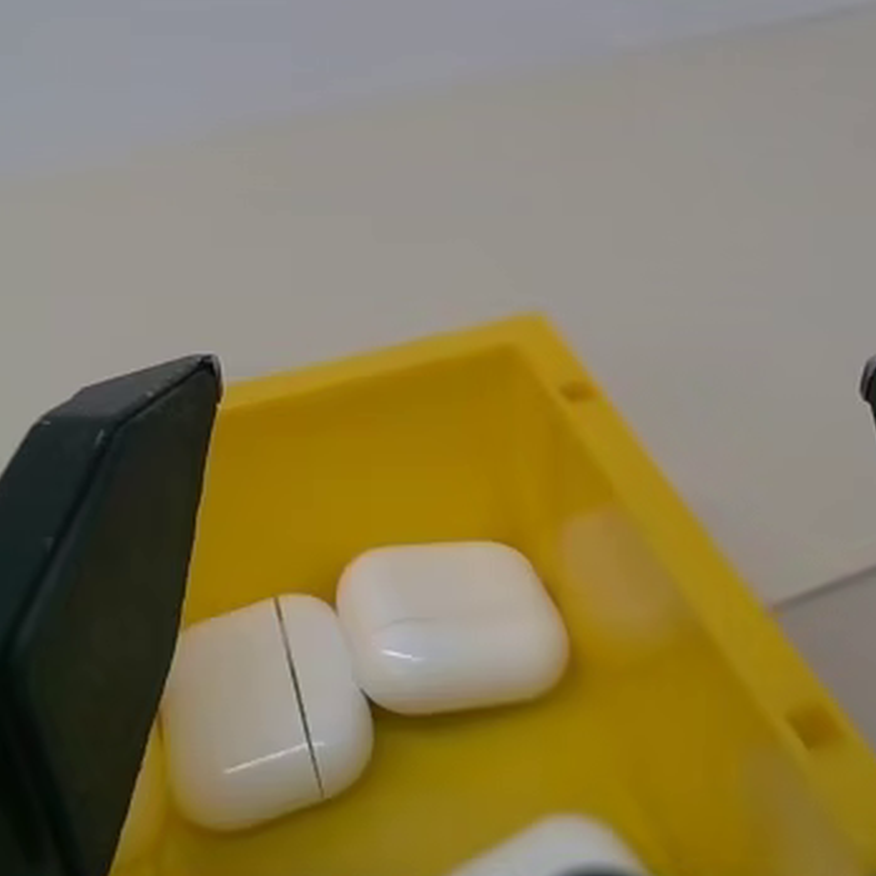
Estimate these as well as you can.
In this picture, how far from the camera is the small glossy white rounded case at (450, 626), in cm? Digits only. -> 21
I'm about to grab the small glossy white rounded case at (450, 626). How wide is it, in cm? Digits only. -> 5
